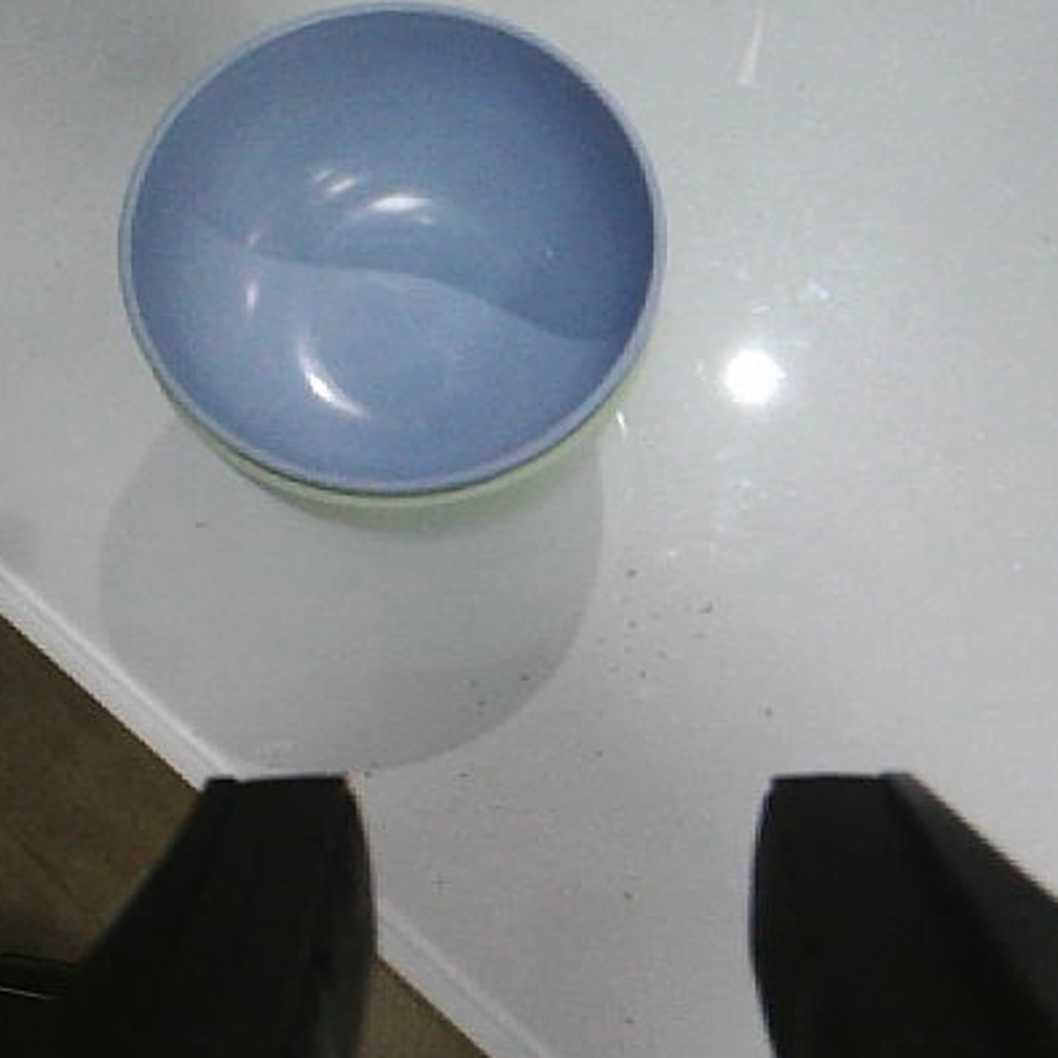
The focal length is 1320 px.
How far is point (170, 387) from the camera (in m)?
0.315
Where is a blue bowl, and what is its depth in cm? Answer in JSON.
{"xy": [392, 231], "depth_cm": 39.0}
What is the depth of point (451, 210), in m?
0.389
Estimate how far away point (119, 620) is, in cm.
36.5
